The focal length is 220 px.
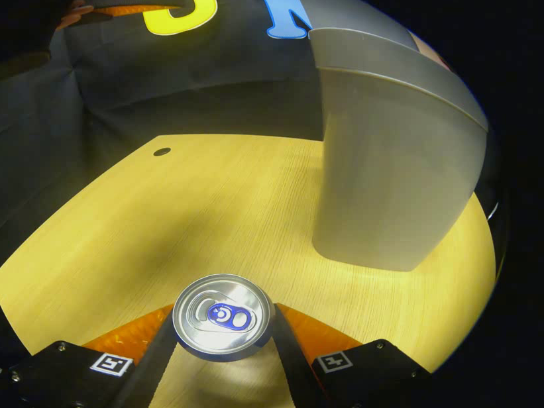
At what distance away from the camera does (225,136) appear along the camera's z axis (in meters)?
0.539

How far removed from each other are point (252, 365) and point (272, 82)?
64.7cm

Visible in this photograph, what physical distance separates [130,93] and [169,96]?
0.492 ft

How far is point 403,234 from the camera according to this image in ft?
0.691

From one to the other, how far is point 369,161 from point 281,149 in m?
0.325

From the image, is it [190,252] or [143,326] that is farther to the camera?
[190,252]

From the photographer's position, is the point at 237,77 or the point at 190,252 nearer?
the point at 190,252

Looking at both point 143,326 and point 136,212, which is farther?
point 136,212

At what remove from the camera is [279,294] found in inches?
8.50

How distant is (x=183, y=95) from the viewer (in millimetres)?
515

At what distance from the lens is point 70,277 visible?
0.627 ft

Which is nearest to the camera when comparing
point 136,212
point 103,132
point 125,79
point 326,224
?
point 326,224

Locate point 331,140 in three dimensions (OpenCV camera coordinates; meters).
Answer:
(0.060, -0.069, 0.190)

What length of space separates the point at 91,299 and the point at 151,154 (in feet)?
1.434

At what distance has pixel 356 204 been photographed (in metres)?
0.210

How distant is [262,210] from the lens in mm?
319

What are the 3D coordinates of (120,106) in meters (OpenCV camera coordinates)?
(-0.489, -0.407, 0.510)

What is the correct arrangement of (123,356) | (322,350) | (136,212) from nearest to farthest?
(123,356) < (322,350) < (136,212)

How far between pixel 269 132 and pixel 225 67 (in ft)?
0.851

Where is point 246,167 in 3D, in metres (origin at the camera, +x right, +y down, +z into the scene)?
(-0.049, -0.082, 0.412)

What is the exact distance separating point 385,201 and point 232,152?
36.6 centimetres

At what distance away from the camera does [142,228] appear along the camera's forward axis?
11.16 inches

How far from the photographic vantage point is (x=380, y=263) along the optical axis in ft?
0.802
